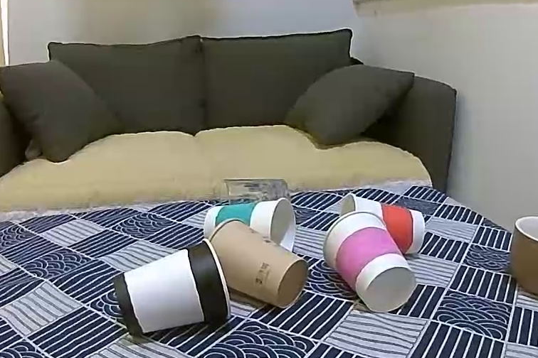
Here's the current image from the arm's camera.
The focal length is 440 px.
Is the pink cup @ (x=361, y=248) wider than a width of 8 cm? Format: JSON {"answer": false}
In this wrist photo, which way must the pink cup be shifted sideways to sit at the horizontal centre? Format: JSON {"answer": "left"}
